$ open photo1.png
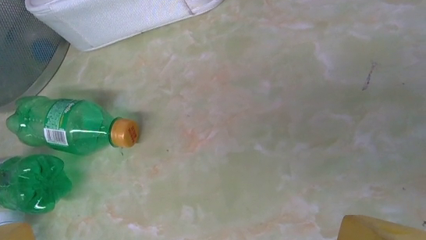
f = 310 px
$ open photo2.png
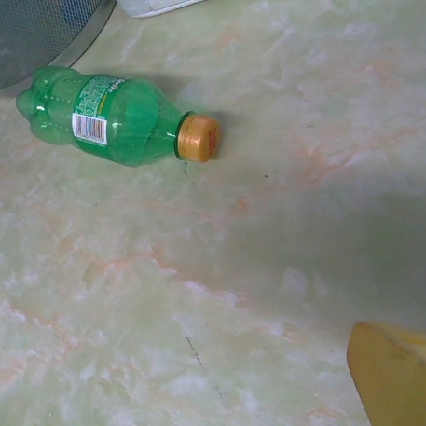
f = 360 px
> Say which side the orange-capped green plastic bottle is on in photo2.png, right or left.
Left
